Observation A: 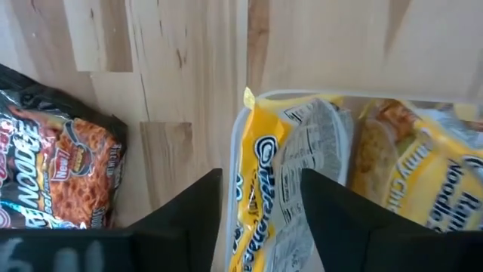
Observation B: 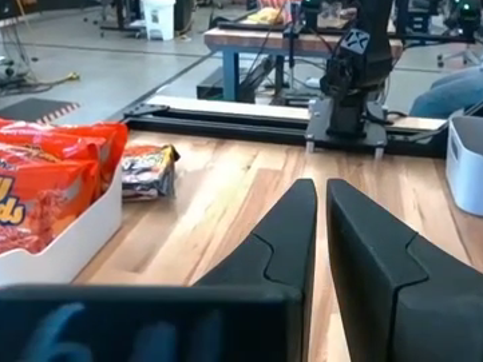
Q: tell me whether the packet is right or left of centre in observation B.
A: left
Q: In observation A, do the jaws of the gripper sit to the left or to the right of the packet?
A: right
